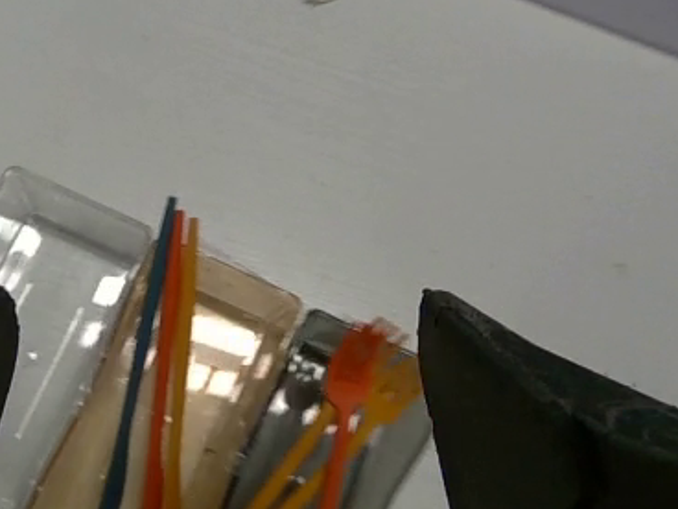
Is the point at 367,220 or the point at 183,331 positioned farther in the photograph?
the point at 367,220

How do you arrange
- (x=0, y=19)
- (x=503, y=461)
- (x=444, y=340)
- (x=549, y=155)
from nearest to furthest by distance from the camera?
(x=503, y=461), (x=444, y=340), (x=0, y=19), (x=549, y=155)

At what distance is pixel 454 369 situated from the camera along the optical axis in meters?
0.127

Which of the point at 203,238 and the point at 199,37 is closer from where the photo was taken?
the point at 203,238

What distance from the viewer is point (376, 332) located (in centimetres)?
35.7

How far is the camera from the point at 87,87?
0.420 metres

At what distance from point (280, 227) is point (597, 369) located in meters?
0.212

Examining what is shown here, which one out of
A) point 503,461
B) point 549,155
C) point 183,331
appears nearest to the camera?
point 503,461

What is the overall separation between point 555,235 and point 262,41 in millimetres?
224

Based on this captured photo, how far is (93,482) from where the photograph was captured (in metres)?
0.370

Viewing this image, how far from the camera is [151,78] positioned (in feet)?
1.420

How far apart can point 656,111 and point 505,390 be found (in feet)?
1.575

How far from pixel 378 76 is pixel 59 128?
0.205 m

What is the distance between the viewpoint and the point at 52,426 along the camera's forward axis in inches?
14.64

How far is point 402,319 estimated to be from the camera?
441mm

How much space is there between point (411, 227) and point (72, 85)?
22.5cm

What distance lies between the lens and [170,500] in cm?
37.0

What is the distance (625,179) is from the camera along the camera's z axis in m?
0.505

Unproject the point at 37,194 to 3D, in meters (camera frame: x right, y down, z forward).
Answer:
(-0.160, -0.032, 0.367)

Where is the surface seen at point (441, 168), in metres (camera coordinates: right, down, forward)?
(0.064, -0.055, 0.471)

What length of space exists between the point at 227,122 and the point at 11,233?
0.144 metres

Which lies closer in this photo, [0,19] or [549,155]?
[0,19]

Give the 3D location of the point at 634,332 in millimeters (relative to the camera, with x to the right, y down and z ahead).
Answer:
(182, 48, 480)
